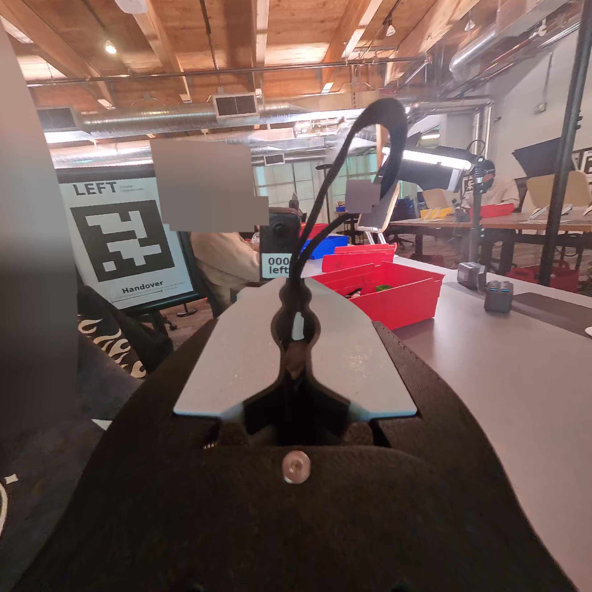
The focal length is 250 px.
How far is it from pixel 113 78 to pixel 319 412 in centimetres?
503.6

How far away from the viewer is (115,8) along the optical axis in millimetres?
2875

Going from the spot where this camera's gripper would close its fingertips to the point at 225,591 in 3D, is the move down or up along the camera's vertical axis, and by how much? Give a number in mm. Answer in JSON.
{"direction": "down", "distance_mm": 51}

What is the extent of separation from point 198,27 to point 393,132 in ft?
16.196

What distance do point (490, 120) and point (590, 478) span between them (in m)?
6.662

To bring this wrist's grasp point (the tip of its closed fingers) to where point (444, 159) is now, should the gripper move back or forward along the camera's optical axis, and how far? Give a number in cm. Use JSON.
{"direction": "forward", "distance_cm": 63.8}

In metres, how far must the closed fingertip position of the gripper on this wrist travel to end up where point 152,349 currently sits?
0.320

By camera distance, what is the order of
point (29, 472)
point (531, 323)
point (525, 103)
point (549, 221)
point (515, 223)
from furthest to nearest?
point (525, 103)
point (515, 223)
point (549, 221)
point (531, 323)
point (29, 472)

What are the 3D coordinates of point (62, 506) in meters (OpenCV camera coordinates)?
(-0.185, 0.167, 0.197)

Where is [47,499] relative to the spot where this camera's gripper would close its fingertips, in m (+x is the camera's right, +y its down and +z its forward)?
(-0.193, 0.166, 0.049)

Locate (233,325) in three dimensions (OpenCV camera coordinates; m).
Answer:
(-0.023, 0.011, 0.093)

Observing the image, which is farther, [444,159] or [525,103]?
[525,103]

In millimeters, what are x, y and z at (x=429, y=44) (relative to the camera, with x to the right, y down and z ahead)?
(1959, -3695, 3649)

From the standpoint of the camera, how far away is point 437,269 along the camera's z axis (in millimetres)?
938

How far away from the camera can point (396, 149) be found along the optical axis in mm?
127

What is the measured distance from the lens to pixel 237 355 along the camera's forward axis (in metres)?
0.080

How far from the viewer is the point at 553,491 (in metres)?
0.229

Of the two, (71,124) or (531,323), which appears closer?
(531,323)

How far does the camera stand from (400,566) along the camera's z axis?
0.038m

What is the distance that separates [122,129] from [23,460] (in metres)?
5.512

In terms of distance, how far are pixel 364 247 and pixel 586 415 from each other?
95.1cm

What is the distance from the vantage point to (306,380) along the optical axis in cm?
7.4

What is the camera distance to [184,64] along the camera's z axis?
13.054ft

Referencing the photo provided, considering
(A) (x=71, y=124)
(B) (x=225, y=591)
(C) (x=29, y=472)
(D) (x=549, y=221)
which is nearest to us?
(B) (x=225, y=591)

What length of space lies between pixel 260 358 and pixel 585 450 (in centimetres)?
38.6

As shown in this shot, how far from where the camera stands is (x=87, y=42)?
3269 mm

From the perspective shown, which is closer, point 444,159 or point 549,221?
point 444,159
